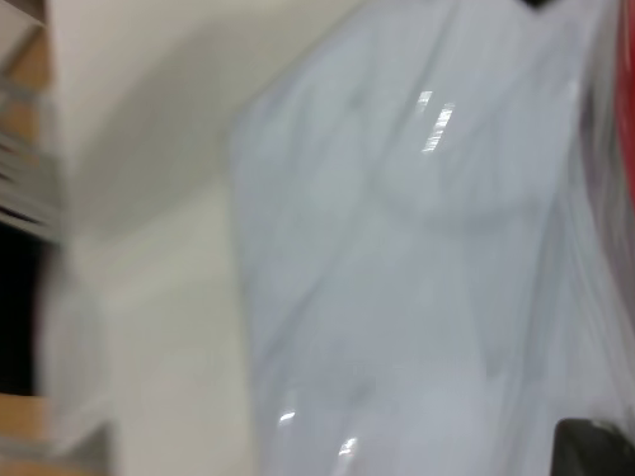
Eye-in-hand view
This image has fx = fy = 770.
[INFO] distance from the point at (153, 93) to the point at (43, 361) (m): 0.678
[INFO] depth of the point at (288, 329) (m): 0.311
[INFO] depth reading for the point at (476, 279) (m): 0.254
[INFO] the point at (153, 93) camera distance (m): 0.456
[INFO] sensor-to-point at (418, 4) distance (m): 0.323
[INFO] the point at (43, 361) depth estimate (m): 1.028
